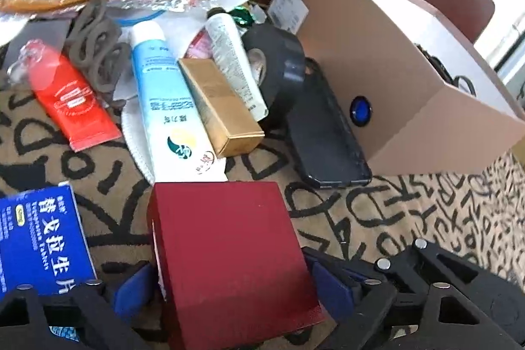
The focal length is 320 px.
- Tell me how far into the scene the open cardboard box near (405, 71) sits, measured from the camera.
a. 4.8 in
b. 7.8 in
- b
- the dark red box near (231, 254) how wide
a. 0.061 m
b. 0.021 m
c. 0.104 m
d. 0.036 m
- a
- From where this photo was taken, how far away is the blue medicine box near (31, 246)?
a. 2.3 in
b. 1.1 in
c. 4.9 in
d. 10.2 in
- c
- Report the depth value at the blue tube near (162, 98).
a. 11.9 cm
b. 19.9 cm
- b
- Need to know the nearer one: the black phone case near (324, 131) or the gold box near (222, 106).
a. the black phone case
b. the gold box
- b
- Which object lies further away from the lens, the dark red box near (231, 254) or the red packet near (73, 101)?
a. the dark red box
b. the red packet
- b
